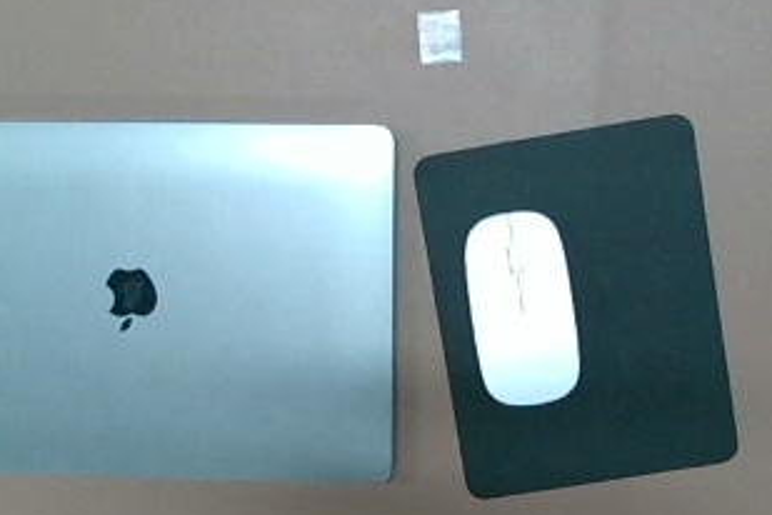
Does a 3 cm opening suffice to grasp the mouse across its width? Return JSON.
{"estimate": false}

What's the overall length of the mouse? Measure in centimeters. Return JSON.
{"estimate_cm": 11.1}

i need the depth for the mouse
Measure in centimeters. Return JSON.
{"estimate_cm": 56.2}

